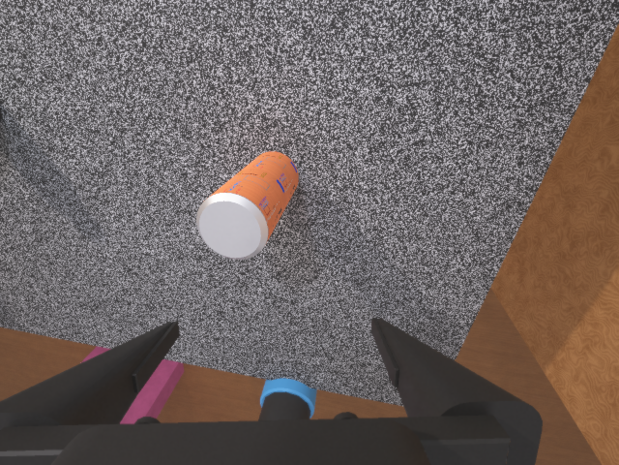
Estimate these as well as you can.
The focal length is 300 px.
Before approaching the can, the arm must first move 2.7 centimeters left and 2.7 centimeters up.
Compared with the fingertips, the surface at (x=250, y=123) sits off to the side by 4.4 centimeters left.
The can is at a depth of 20.2 centimeters.
From the hand camera's perspective, the surface at (x=250, y=123) is offset from the gripper centerline by 9.4 centimeters up.
